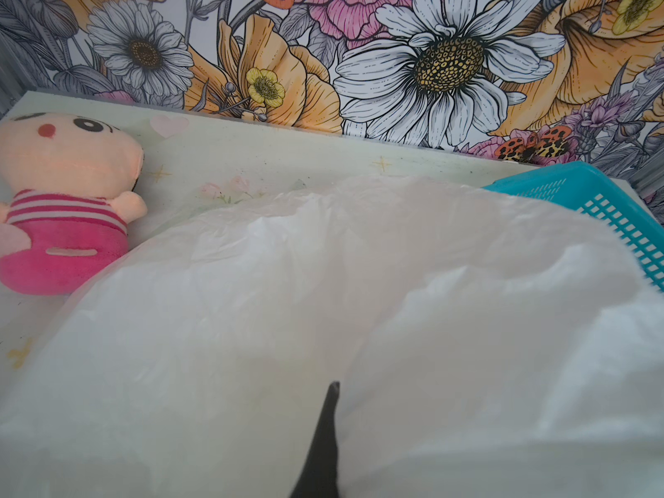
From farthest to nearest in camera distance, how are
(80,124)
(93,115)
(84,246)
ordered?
1. (93,115)
2. (80,124)
3. (84,246)

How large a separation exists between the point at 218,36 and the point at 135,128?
6.72 inches

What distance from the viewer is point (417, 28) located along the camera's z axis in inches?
14.95

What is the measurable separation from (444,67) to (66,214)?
50.3 cm

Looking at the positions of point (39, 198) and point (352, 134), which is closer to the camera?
point (39, 198)

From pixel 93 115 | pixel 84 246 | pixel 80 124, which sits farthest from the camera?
pixel 93 115

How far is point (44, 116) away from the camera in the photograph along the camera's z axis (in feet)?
0.926

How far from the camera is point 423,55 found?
0.408m

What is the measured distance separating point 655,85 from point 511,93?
0.251 meters

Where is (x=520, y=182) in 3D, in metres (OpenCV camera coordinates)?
(0.243, -0.080, 0.344)

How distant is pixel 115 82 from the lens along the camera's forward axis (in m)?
0.439

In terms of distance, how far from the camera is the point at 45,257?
243 mm

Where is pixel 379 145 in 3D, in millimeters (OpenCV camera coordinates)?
(87, -173, 490)

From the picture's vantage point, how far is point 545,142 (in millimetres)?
540

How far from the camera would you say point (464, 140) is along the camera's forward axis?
533 millimetres

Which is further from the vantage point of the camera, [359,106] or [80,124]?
[359,106]

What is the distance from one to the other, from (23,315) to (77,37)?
35.0 centimetres

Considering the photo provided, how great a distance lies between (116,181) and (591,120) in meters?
0.762

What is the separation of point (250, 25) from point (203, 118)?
0.148 metres

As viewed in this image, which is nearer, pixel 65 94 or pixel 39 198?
pixel 39 198

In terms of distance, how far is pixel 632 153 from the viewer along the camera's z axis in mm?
564

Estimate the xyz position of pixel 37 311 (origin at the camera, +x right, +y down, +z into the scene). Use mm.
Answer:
(-277, 55, 281)

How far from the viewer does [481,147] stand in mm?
545
